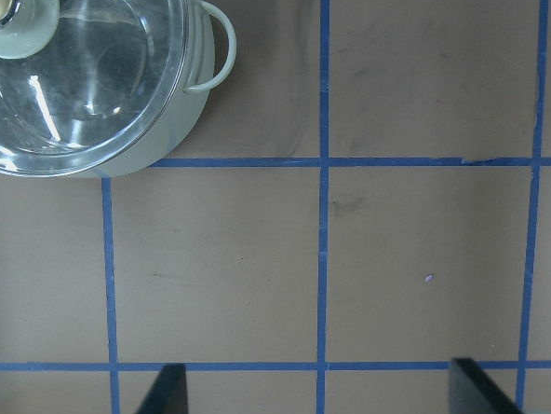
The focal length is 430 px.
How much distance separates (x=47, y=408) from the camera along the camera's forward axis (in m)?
0.52

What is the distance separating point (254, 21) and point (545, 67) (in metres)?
0.32

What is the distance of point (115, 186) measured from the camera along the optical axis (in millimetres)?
484

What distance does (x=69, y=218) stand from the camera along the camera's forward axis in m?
0.49

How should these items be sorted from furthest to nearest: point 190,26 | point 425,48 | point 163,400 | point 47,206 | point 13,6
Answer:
1. point 47,206
2. point 425,48
3. point 190,26
4. point 13,6
5. point 163,400

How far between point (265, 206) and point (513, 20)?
33.3 centimetres

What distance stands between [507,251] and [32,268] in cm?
54.3

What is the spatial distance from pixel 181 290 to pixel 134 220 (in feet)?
0.32

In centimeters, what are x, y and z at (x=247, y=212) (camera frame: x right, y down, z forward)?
(-3.2, 0.6, 48.4)

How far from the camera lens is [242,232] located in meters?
0.49

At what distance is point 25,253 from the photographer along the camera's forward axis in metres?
0.50

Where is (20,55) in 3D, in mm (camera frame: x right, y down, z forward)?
(-181, -107, 308)

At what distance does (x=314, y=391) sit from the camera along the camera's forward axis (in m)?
0.51

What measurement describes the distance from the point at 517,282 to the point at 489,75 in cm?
23.4

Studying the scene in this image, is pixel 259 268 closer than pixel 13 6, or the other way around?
pixel 13 6

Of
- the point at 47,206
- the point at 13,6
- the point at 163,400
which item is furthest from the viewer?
the point at 47,206

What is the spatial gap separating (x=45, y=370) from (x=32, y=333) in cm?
4.8

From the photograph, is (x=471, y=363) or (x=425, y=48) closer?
(x=471, y=363)

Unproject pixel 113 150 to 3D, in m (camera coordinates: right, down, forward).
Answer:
(-0.129, -0.045, 0.346)

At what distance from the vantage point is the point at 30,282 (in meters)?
0.50

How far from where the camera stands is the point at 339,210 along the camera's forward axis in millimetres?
482

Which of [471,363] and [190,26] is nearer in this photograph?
[471,363]

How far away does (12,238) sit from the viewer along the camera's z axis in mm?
494
